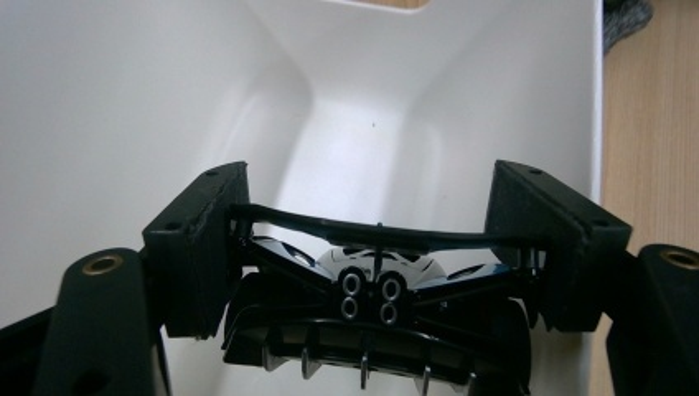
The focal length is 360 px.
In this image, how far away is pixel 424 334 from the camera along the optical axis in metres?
0.077

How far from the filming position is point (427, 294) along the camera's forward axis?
8.1cm

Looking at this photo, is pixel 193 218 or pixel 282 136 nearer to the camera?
pixel 193 218

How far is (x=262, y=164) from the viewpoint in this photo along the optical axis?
0.254 metres

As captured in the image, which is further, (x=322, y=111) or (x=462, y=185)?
(x=322, y=111)

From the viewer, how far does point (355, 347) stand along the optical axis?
0.081 metres

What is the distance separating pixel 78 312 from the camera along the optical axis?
0.057 meters

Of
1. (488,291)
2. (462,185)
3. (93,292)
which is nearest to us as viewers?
(93,292)

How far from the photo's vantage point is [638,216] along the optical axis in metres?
0.233

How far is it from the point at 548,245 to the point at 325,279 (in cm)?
5.1

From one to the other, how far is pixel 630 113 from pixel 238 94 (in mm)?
282

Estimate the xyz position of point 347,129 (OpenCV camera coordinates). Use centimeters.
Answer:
(-0.2, -5.0, 26.0)

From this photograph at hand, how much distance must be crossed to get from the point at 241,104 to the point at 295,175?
0.220 feet

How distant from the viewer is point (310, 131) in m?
0.261

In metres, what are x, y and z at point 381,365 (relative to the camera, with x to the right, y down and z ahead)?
(0.007, 0.038, 0.080)

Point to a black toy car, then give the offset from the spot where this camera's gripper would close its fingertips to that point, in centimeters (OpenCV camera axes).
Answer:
(375, 315), offset (0.1, 3.0, -2.9)

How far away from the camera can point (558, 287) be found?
7.8 cm

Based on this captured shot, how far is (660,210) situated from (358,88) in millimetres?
220
